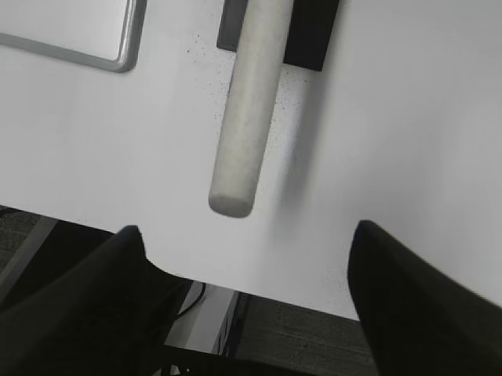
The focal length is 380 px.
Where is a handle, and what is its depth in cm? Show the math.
Location: (267, 19)
Endpoints: (227, 101), (272, 110)
Size in the image = sqrt((272 - 227)^2 + (110 - 101)^2) = 46 px
Actual size ≈ 1.7 cm
Distance = focal length * actual size / size in the image = 380 * 1.7 / 46 = 14.0 cm
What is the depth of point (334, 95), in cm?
28.0
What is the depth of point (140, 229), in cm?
31.1
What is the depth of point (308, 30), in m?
0.268
